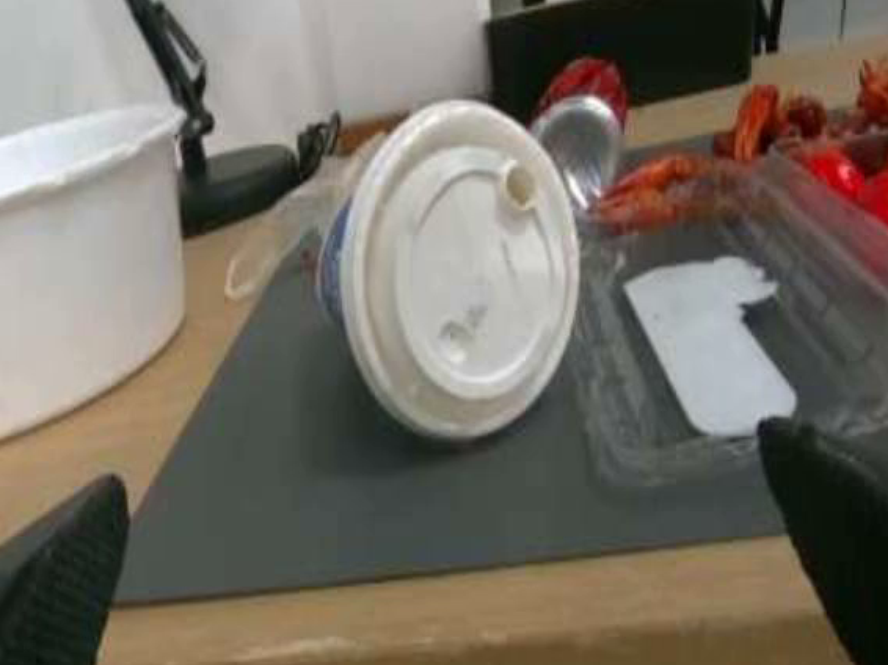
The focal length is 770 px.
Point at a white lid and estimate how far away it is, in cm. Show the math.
Location: (462, 254)
Endpoints: (341, 270), (576, 270)
Apparent size = 576 − 341 = 235 px
Real size ≈ 8.6 cm
Distance = focal length × real size ÷ apparent size = 770 × 8.6 ÷ 235 = 28.2 cm
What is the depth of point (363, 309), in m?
0.26
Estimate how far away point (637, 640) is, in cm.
19.8
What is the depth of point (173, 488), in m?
0.31
